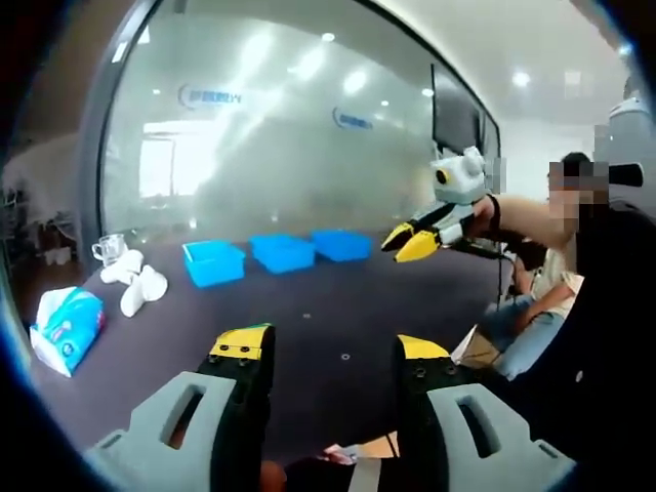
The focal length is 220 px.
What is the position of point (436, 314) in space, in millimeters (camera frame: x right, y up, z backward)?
(163, -121, -307)

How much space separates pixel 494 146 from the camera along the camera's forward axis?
234.2cm

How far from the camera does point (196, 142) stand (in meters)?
0.574

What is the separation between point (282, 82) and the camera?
2.229 feet

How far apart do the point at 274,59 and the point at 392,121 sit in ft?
2.291

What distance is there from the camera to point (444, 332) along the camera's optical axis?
0.256 m

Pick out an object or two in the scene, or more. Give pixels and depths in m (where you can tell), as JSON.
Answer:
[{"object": "clear glass cup", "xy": [111, 248]}, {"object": "blue-and-white tissue pack", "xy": [67, 320]}, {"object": "dark table", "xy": [308, 297], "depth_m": 0.368}]

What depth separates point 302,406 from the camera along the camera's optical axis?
14.8 cm

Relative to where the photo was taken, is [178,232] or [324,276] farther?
[178,232]

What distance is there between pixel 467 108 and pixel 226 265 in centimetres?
126.9

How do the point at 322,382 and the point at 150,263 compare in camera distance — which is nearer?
the point at 322,382

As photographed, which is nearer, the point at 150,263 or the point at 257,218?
the point at 150,263

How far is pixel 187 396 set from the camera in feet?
0.160

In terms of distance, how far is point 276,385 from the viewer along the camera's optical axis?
0.556 feet

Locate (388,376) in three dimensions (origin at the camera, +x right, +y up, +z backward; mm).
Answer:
(56, -142, -186)

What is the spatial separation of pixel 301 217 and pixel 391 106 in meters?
0.802

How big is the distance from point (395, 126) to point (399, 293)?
1012mm

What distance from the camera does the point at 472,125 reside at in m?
0.892
